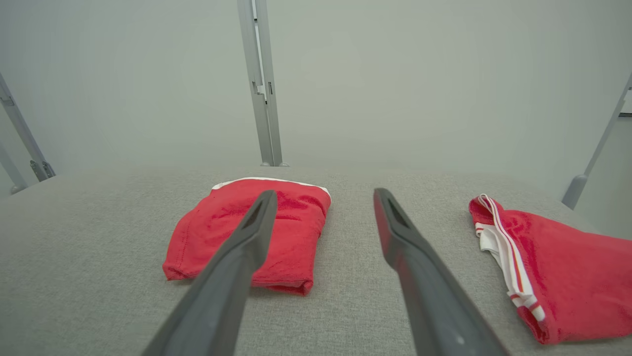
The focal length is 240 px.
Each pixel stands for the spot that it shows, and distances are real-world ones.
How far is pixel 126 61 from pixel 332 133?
0.699 m

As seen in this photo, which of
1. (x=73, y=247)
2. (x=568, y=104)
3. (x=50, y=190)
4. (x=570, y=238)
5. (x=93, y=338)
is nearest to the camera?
(x=93, y=338)

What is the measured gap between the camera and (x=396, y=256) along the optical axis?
0.267ft

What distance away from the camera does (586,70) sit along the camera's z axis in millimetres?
584

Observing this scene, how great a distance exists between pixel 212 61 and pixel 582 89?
1023mm

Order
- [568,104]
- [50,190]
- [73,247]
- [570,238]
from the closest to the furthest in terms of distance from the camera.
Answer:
[570,238] → [73,247] → [50,190] → [568,104]

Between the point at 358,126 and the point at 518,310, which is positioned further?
the point at 358,126

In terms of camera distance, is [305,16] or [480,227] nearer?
[480,227]

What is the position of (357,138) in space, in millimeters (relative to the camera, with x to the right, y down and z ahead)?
(133, -123, 765)

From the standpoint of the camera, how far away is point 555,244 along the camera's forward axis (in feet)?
0.829

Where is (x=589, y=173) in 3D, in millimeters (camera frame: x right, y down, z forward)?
(830, -14, 700)

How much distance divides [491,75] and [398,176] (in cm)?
43.9

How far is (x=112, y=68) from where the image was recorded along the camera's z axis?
77.9 cm

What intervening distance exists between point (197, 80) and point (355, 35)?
0.493 metres

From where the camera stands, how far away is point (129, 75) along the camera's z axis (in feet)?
2.564

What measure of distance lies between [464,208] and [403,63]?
45.7 cm

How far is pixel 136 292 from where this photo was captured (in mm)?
246

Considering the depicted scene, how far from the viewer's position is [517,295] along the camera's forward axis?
0.213 metres

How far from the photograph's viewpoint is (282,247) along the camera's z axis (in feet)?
0.786

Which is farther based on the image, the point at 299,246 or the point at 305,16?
the point at 305,16

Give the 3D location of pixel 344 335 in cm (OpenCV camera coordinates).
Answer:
(2.5, 13.4, 20.7)

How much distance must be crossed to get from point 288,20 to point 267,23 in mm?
60

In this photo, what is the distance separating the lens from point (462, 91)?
65.6 centimetres
